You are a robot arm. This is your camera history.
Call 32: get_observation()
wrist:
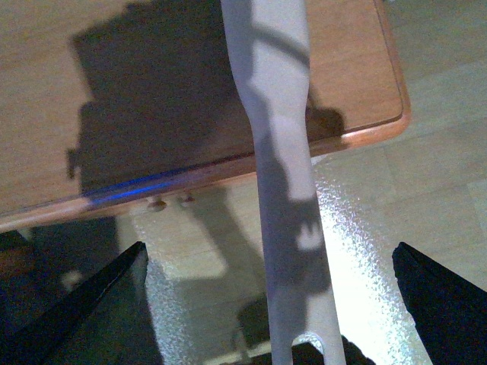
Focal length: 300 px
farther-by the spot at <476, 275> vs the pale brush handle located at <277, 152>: 493 mm
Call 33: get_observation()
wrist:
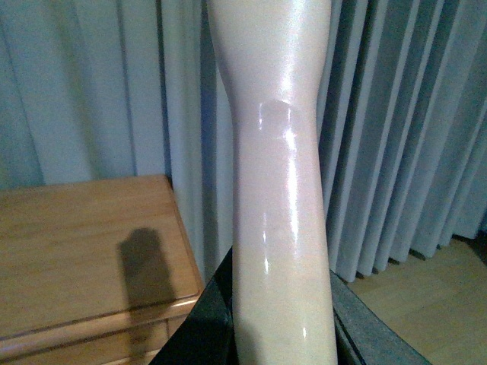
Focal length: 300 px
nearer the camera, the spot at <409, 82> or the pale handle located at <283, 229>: The pale handle located at <283, 229>
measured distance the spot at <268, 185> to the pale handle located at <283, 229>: 11 mm
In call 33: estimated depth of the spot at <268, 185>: 74 mm
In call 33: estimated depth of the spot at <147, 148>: 722 mm
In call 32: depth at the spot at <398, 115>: 183 mm
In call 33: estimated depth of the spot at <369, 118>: 859 mm
